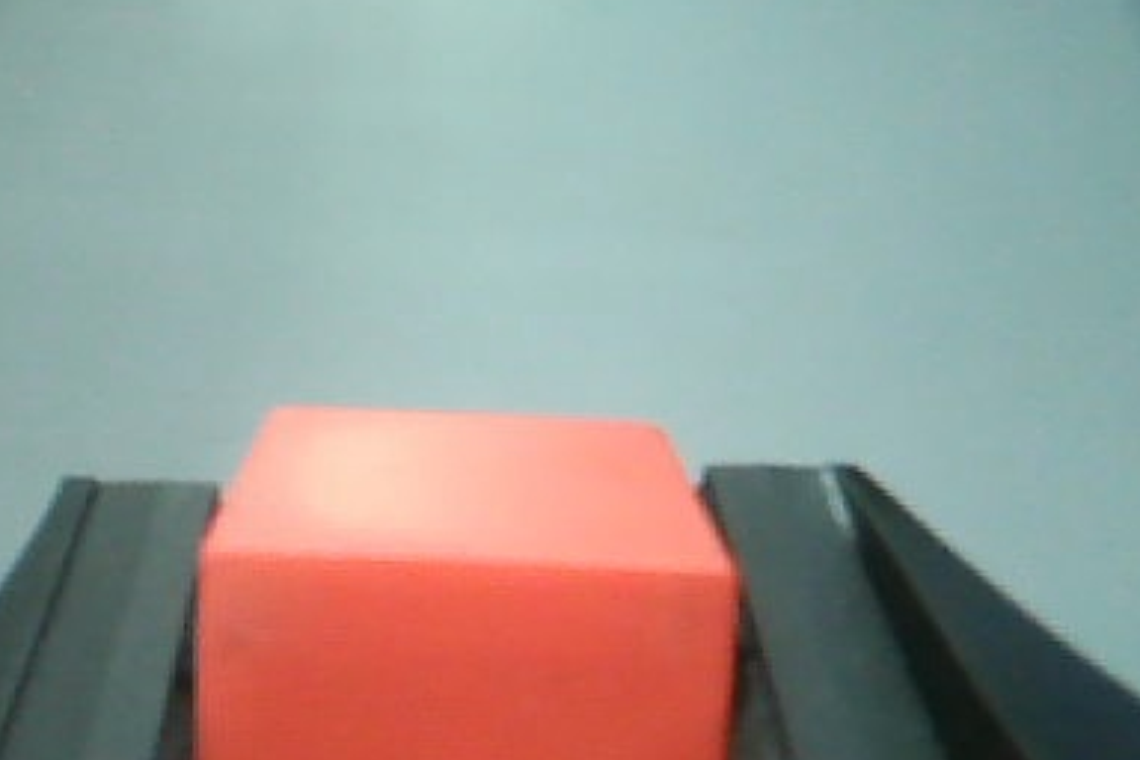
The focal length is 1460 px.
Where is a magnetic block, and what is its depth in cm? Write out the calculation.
Location: (473, 618)
Edges: (197, 670), (731, 670)
Apparent size = 731 - 197 = 534 px
Physical size ≈ 3.4 cm
Depth = focal length * physical size / apparent size = 1460 * 3.4 / 534 = 9.3 cm
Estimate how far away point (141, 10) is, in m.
2.15
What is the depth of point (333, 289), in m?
1.65
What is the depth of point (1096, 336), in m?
1.56
